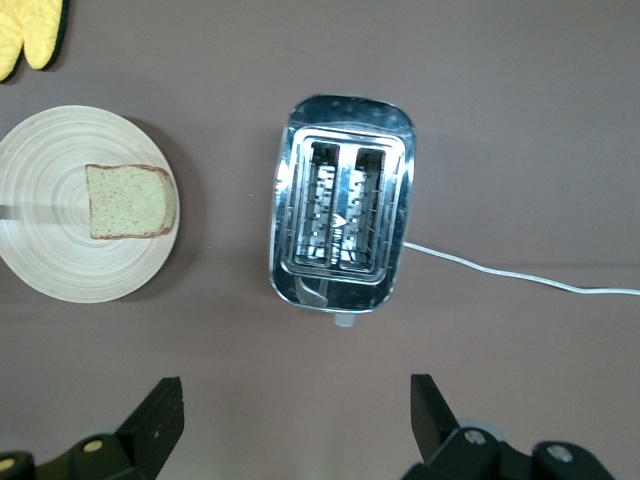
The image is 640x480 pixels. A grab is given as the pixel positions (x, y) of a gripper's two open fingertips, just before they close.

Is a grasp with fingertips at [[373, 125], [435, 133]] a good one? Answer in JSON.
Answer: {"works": false, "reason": "finger_hits_object"}

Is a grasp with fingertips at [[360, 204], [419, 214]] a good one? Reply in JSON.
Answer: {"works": true}

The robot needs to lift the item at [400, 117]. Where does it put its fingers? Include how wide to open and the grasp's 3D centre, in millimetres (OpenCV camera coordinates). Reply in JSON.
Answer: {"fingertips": [[308, 226], [364, 234]], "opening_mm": 70, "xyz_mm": [17, -14, 475]}

